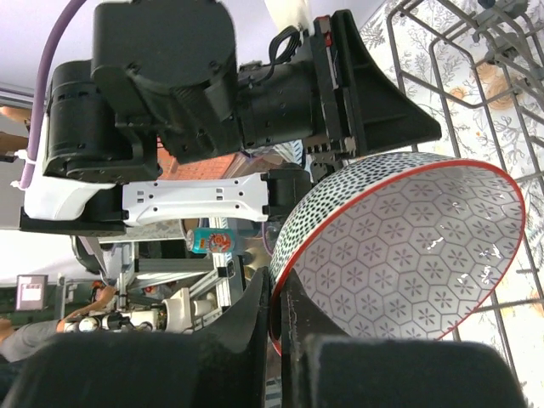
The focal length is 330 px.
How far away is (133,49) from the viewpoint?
161mm

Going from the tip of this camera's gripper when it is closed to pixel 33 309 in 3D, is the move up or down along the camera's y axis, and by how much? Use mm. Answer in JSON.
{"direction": "down", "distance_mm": 763}

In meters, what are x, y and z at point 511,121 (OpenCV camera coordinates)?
(0.251, -0.092, 0.350)

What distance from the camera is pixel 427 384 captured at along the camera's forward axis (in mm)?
29

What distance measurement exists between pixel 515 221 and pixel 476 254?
0.03 meters

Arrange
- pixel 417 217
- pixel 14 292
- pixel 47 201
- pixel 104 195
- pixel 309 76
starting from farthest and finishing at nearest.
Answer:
pixel 14 292, pixel 104 195, pixel 47 201, pixel 309 76, pixel 417 217

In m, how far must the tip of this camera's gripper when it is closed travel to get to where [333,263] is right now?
0.04

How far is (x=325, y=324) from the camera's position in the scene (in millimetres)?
33

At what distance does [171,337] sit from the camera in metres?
0.03

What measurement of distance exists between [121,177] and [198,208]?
21.5 cm

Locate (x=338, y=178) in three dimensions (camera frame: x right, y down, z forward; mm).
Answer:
(23, -11, 122)

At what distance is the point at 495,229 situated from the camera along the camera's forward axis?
161 mm

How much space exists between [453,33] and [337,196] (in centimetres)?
41.7

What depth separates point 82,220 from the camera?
1.351 feet

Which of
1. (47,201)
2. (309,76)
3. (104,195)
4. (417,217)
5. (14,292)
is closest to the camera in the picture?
(417,217)

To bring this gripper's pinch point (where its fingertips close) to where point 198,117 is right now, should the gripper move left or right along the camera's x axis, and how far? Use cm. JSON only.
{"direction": "left", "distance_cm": 4.6}

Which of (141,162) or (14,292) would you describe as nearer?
(141,162)

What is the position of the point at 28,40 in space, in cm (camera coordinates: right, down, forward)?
(-41.2, -28.0, 55.0)

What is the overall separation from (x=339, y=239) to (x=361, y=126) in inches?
4.16

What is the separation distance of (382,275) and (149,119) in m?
0.17

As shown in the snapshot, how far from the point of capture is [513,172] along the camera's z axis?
0.34 m

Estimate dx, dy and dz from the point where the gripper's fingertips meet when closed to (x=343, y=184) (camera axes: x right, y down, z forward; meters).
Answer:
(0.025, -0.027, -0.033)

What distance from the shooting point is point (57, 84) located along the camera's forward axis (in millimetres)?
222

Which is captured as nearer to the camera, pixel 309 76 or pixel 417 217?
pixel 417 217

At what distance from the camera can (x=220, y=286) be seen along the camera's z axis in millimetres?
929

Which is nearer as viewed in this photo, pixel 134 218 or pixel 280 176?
pixel 134 218

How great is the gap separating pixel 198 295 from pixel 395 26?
88.6 centimetres
